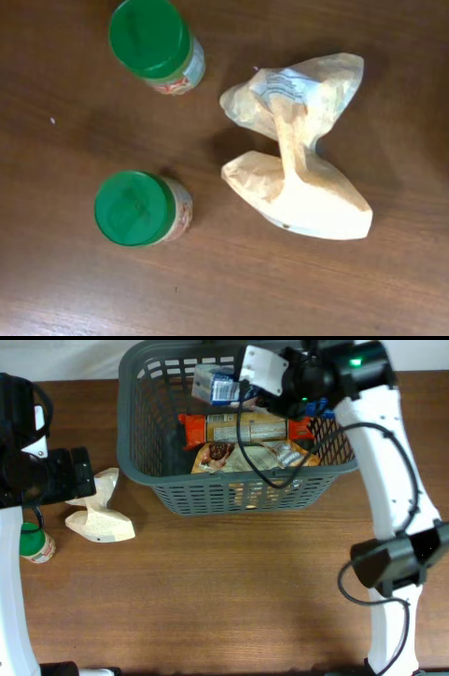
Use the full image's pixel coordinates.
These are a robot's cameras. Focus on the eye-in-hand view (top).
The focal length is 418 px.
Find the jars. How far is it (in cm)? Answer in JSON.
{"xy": [150, 42], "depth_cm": 35.2}
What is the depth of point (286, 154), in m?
0.350
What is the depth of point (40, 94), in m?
0.450
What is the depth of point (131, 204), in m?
0.354
